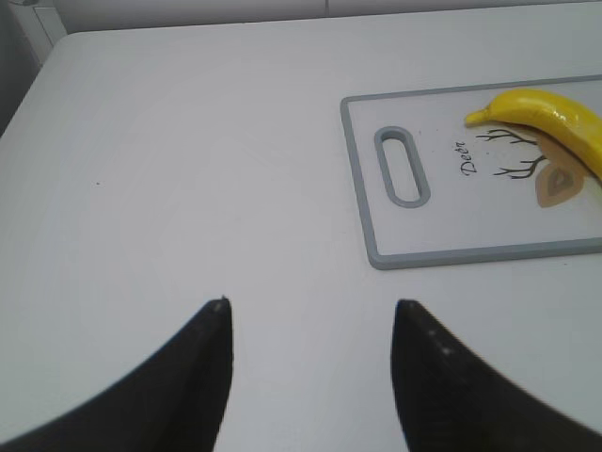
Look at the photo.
Q: How far off is point (211, 174) from whoever took this picture? Report lengths in mm. Number only.
A: 472
Q: Where along the depth axis is point (39, 139), counting from the camera? Report lengths in mm. Number only.
A: 521
Q: Verify: point (33, 306) has smaller depth from the camera than point (530, 97).
A: yes
Q: Which is the more distant of point (283, 298) and point (452, 165)?
A: point (452, 165)
